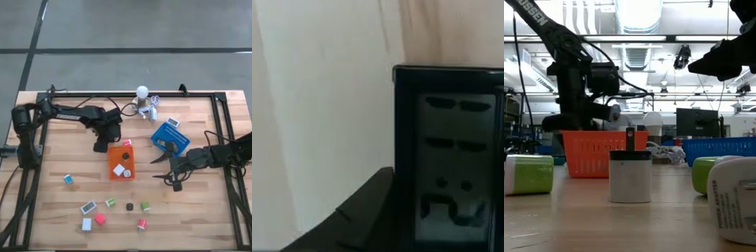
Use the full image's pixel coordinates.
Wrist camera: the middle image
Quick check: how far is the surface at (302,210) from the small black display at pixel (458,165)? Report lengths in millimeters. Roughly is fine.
They're about 56 millimeters apart.
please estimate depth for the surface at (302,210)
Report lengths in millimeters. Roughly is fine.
Approximately 116 millimeters.
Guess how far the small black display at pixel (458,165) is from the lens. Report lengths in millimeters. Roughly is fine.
Maybe 88 millimeters.
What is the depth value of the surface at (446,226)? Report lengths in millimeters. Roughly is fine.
Maybe 91 millimeters.
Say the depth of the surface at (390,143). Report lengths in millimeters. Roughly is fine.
Approximately 105 millimeters.
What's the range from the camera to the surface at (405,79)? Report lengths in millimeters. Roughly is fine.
Close to 86 millimeters.
